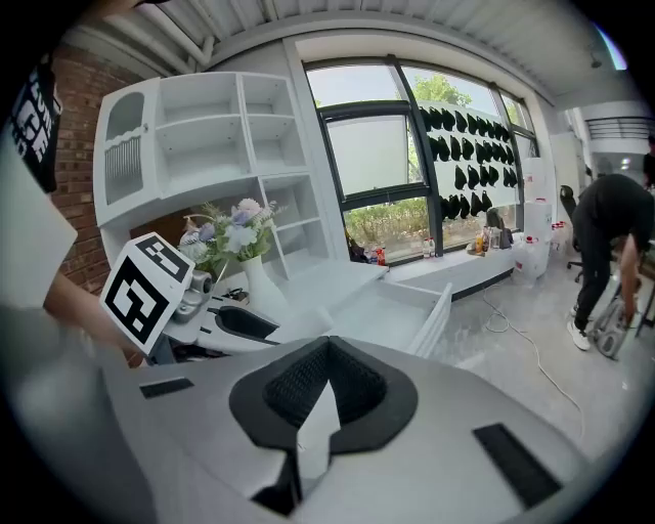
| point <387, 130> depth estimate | 1.14 m. |
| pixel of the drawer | <409, 306> |
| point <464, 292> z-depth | 1.21 m. |
